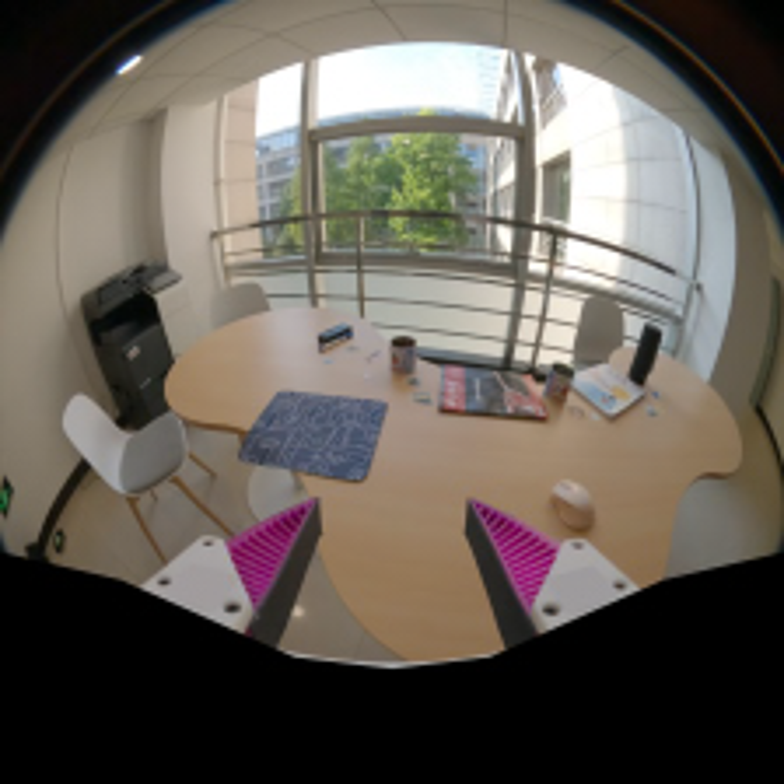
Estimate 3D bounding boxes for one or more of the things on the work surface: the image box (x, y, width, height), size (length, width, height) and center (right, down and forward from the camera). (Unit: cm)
- beige computer mouse: [553, 480, 42, 52], [10.2, 6.1, 3.6], [32.9, 20.8, 45.5] cm

